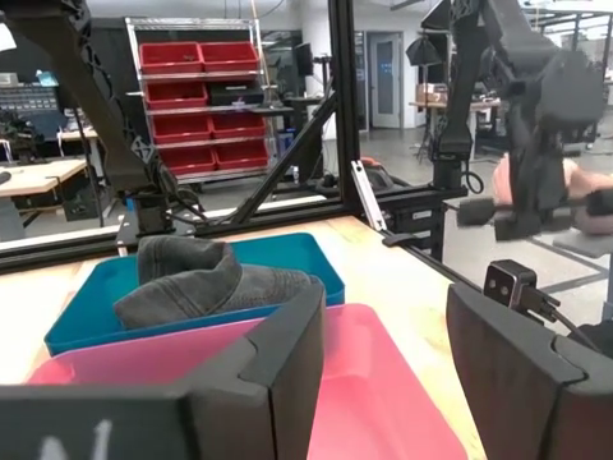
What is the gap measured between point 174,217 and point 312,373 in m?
0.73

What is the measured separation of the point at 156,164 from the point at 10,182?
63.18 inches

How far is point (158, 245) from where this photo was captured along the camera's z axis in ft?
1.42

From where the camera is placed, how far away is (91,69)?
0.56 meters

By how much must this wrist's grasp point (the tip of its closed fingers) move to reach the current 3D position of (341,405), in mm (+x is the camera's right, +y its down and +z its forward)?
(8, 126, 232)

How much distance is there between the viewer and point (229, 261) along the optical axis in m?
0.41

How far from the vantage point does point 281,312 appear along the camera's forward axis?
8.8 centimetres

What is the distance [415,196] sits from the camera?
86.6 cm

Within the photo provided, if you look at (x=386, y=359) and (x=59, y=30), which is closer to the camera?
(x=386, y=359)

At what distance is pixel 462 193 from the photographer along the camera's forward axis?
90.6 centimetres

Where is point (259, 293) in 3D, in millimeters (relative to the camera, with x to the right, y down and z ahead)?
(-45, 62, 414)

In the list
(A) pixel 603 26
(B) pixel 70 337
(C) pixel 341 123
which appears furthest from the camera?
(A) pixel 603 26

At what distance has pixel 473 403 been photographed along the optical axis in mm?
85

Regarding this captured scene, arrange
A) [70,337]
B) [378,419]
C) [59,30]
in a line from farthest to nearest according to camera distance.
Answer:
[59,30] > [70,337] > [378,419]

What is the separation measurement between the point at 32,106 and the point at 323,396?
14.061 feet

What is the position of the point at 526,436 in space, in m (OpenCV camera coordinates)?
(0.036, 0.034, 0.064)

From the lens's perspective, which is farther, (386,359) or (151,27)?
(151,27)

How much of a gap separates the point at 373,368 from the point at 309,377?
286 millimetres

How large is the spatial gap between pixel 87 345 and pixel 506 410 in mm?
349

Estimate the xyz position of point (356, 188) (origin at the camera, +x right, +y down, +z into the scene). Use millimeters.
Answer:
(98, -80, 794)

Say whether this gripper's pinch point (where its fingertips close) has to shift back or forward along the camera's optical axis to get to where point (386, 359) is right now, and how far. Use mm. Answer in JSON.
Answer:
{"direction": "forward", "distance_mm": 213}

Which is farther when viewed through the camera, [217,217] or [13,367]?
[217,217]

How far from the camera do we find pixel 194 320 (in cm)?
35.9

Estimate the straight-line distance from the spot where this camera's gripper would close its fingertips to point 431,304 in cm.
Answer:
40.3

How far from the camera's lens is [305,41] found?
443.7 cm

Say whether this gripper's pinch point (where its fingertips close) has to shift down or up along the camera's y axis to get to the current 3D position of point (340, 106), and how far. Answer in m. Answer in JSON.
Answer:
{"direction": "up", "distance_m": 0.249}

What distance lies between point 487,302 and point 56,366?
0.33 meters
